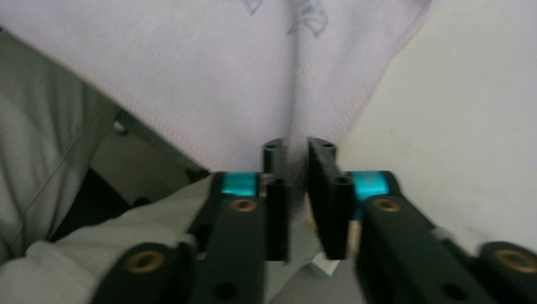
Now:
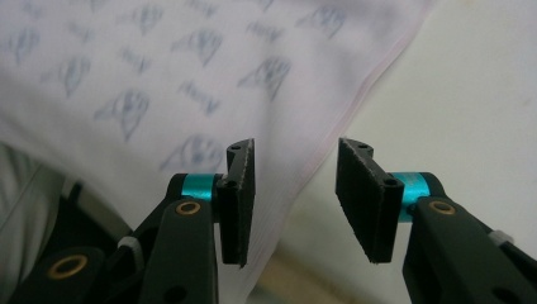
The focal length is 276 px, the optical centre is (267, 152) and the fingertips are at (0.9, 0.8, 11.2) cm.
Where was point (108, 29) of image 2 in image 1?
out of view
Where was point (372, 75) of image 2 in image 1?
[400, 40]
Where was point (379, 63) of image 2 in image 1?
[404, 31]
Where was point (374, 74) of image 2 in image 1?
[401, 39]
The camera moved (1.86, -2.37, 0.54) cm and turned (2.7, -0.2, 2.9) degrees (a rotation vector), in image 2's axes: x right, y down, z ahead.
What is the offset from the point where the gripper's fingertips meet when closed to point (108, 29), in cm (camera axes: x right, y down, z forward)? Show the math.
Match in image 1: out of view, so can't triangulate
Depth by eye ≈ 17.5 cm
Right of the camera ≈ -10.2 cm
Down from the camera ≈ -7.9 cm
Offset = (right, down, depth) - fingertips = (-10.2, -7.9, 17.5) - (0.9, 0.8, 11.2) = (-11.1, -8.7, 6.3) cm
Between the fingers? no
